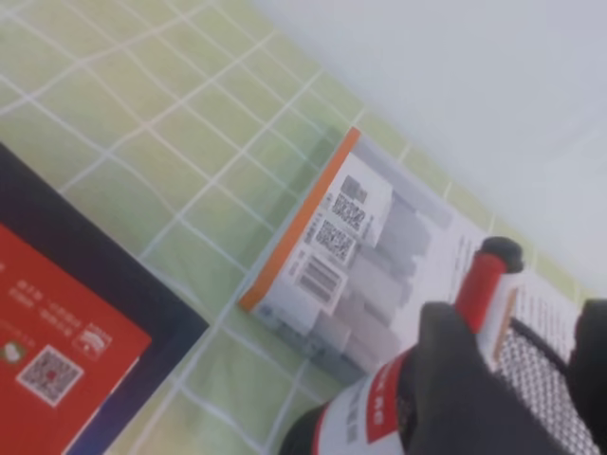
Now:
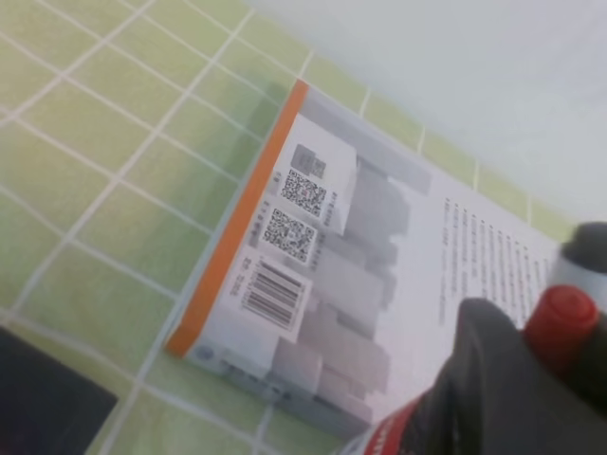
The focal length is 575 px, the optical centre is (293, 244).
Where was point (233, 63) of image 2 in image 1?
[303, 108]
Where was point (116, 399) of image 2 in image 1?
[208, 325]
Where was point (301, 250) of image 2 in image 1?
[342, 253]
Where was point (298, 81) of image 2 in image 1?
[352, 128]
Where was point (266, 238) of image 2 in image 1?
[317, 239]
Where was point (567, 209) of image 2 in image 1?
[569, 265]
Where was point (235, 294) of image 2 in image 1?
[292, 274]
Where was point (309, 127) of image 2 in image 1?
[358, 164]
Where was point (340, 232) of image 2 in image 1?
[373, 245]
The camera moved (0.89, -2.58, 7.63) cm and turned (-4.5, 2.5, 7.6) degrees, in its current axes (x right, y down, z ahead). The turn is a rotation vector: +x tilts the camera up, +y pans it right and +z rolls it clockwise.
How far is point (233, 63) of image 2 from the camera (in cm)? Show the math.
Same point in image 1: (303, 108)
Lens distortion: small
With the camera's turn undone = (303, 108) rotated by (4.5, -2.5, -7.6) degrees = (256, 61)
Parallax in x = 256 - 233 = 23 px
Pixels from centre = 256 - 293 = -37 px
Depth = (focal length * move right - pixels from centre * move ahead) / parallax = (575 * 0.89 - (-37) * 7.63) / 23 = (511.75 - (-282.31)) / 23 = 794.06 / 23 = 34.5 cm
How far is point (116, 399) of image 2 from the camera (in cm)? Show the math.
Same point in image 1: (208, 325)
Lens distortion: small
With the camera's turn undone = (208, 325) rotated by (4.5, -2.5, -7.6) degrees = (192, 292)
Parallax in y = 292 - 399 = -107 px
Pixels from centre = 292 - 244 = 48 px
Depth = (focal length * move down - pixels from centre * move ahead) / parallax = (575 * (-2.58) - 48 * 7.63) / (-107) = (-1483.5 - 366.24) / (-107) = -1849.74 / (-107) = 17.3 cm
